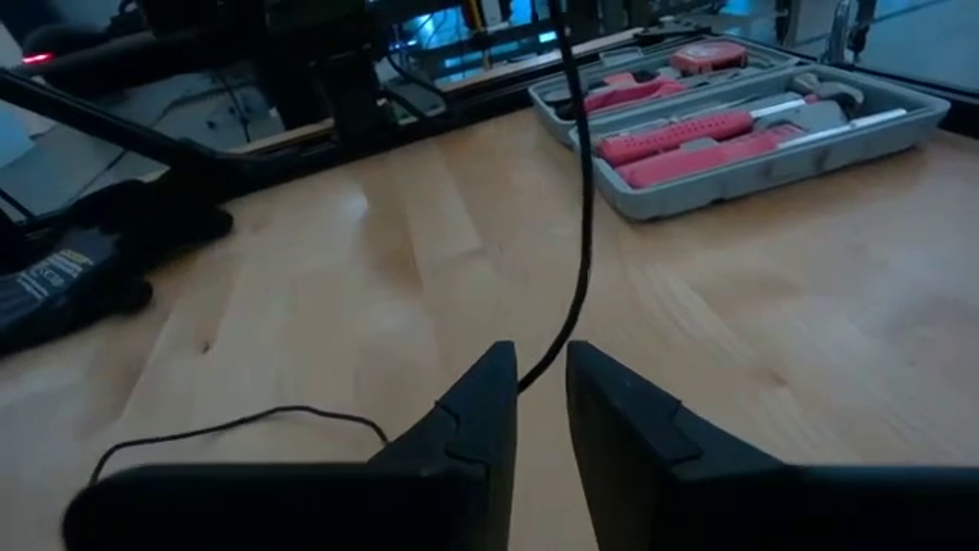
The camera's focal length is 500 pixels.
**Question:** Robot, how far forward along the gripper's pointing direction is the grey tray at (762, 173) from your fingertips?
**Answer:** 19.6 centimeters

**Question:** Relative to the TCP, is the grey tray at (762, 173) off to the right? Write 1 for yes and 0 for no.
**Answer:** 1

